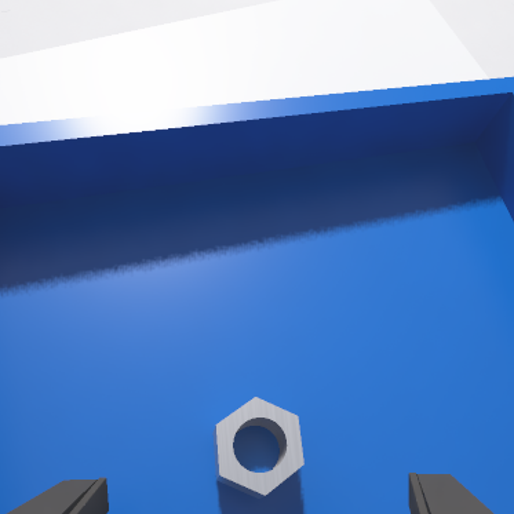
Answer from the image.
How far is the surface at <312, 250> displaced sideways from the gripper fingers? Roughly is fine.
The lateral shift required before the jaws line up with the surface at <312, 250> is 0.01 metres to the right.

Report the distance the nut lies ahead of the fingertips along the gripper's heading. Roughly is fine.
Measured along the approach axis, the fingertips are short of the nut by 0.04 metres.

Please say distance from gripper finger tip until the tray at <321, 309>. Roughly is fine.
Distance from the claw tips to the tray is estimated at 0.09 metres.

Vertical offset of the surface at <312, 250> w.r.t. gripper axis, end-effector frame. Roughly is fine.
In the wrist view, the vertical jog that puts the tool tip in line with the surface at <312, 250> is 0.05 metres up.

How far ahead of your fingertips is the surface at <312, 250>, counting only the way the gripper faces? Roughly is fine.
To be level with the surface at <312, 250>, the gripper must still advance 0.09 metres.

